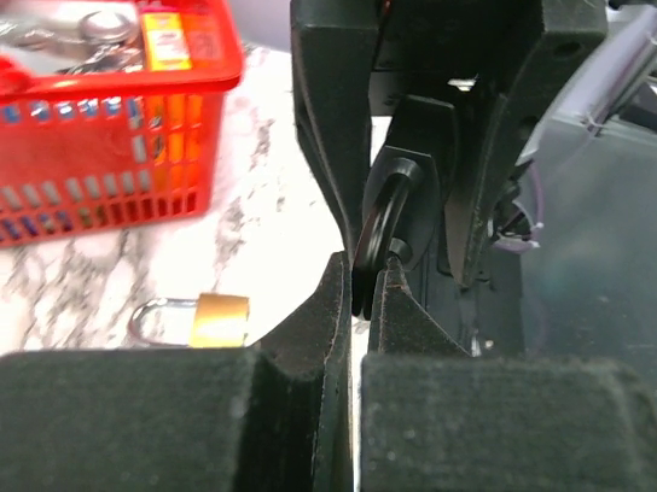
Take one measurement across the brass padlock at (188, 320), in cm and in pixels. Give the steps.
Real size: about 11.4 cm
Edges: (129, 320), (246, 320)
Apparent size = 246 - 129 = 117 px
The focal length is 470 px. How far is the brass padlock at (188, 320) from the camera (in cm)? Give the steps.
Depth = focal length * real size / apparent size = 470 * 11.4 / 117 = 45.8 cm
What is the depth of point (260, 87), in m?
0.700
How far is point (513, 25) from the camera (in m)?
0.145
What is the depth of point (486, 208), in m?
0.184
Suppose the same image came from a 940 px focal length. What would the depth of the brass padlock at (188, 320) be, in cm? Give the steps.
Depth = focal length * real size / apparent size = 940 * 11.4 / 117 = 91.6 cm
